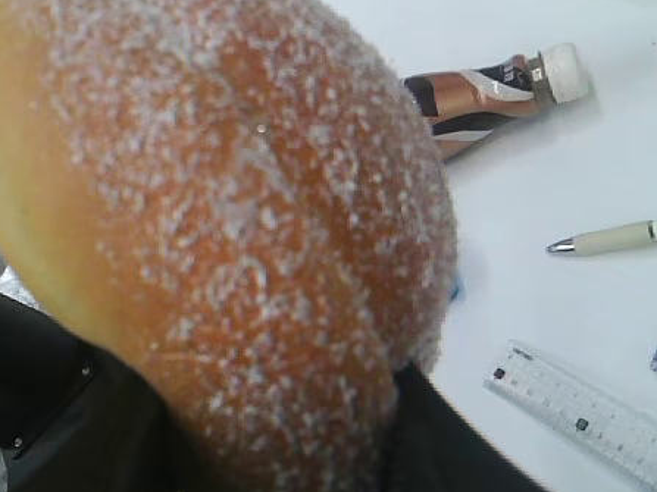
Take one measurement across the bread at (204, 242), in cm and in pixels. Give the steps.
True span ~ 5.8 cm
Endpoints: (77, 334), (407, 96)
Span in the image = sqrt((407 - 77)**2 + (334 - 96)**2) = 407 px
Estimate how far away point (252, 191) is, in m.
0.085
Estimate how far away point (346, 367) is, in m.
0.087
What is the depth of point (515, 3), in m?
0.499
